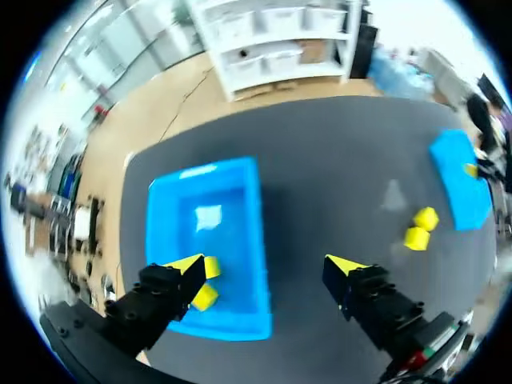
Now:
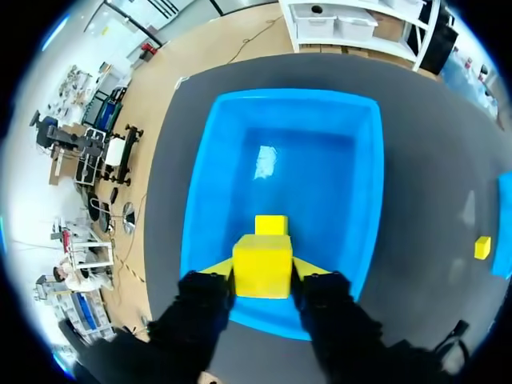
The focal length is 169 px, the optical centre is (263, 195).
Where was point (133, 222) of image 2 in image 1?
[113, 291]
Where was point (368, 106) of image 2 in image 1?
[246, 166]
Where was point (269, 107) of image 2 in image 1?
[187, 185]
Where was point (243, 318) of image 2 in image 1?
[204, 334]
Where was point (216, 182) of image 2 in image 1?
[166, 244]
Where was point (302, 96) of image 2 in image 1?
[203, 174]
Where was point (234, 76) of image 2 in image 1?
[167, 154]
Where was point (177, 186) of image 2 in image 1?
[142, 252]
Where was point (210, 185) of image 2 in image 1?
[162, 247]
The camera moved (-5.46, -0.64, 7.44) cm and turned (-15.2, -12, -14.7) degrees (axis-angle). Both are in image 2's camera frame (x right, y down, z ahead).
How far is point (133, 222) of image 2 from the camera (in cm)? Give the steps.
In image 1: (113, 291)
Lens distortion: too large to triangulate
Depth by eye ~ 139.6 cm
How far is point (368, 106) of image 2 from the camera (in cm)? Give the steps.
In image 1: (246, 166)
Lens distortion: too large to triangulate
Depth by eye ~ 11.5 cm
